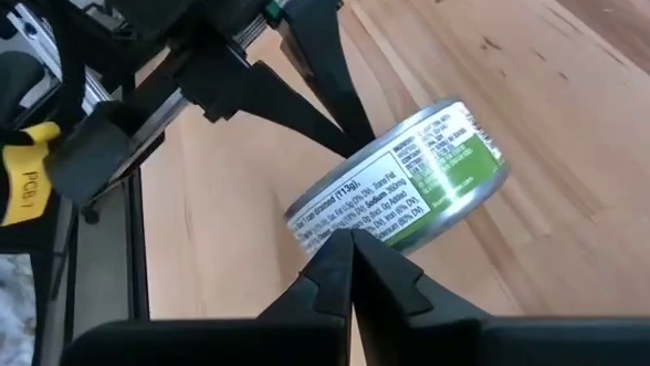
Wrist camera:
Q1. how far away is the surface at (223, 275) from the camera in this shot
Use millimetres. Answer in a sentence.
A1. The depth of the surface at (223, 275) is 232 mm.

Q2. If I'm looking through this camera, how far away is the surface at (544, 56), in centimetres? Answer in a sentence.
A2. The camera is separated from the surface at (544, 56) by 18.3 cm.

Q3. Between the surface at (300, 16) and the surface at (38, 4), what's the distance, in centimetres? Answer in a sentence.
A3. Between the surface at (300, 16) and the surface at (38, 4), the distance is 32.7 cm.

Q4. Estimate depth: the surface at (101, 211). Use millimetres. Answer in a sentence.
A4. The distance from the camera to the surface at (101, 211) is 1897 mm.

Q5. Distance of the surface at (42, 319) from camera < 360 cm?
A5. yes

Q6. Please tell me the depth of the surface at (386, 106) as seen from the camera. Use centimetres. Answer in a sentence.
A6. Seen from the camera, the surface at (386, 106) lies at a depth of 21.8 cm.

